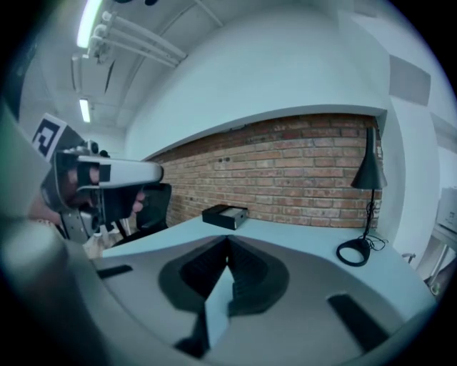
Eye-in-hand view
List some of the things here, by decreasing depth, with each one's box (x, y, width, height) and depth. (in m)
- black office chair: [114, 184, 58, 63], 0.947 m
- black box: [202, 204, 46, 26], 0.566 m

